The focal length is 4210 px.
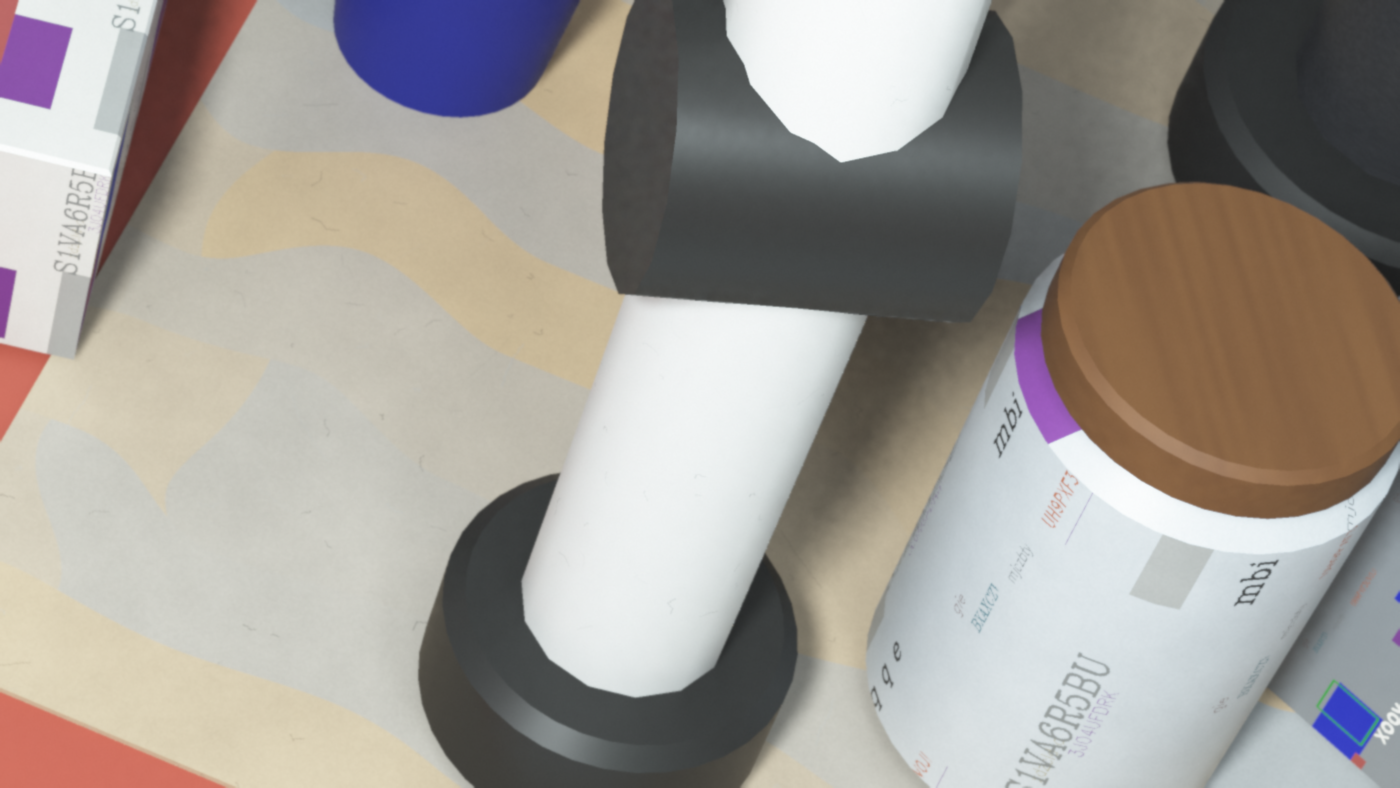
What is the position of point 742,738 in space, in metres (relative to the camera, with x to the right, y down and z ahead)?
(0.009, 0.070, 0.852)

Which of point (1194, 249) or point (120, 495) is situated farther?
point (120, 495)

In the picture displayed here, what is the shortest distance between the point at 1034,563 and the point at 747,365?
9.4cm

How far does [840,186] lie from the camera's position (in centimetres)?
72.4

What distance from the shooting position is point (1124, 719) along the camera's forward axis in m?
0.849

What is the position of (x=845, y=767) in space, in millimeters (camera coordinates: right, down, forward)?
(31, 79, 894)

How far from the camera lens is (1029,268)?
99.3cm

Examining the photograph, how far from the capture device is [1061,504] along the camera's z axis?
81.3 cm

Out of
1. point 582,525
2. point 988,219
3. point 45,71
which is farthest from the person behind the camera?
point 45,71

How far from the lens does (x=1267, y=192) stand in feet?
3.226

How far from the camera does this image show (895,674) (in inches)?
34.86

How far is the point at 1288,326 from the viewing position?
0.815 meters

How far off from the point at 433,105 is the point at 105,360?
0.358 ft

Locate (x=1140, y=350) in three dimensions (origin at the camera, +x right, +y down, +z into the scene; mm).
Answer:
(84, -8, 802)

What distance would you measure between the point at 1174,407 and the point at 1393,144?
0.207m

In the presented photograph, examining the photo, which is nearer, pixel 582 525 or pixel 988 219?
pixel 988 219

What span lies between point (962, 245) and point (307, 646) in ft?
0.688

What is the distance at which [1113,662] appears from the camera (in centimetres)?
83.5

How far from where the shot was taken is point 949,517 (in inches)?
33.61

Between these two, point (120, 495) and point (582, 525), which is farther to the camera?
point (120, 495)

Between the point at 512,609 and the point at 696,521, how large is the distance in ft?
0.221

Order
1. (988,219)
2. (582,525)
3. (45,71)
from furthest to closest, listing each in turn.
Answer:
(45,71) → (582,525) → (988,219)

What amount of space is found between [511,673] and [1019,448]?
4.44 inches
